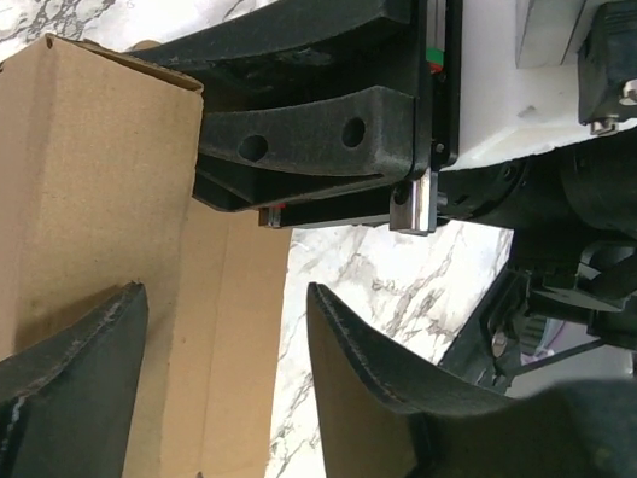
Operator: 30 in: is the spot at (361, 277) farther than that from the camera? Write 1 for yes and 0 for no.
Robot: 0
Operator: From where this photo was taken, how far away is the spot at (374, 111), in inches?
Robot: 5.3 in
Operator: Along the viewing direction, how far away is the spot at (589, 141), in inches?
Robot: 7.2 in
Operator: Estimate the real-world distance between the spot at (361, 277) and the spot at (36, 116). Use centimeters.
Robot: 28.7 cm
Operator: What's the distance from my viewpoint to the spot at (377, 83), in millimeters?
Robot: 150 mm
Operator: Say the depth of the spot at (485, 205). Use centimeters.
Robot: 20.9 cm
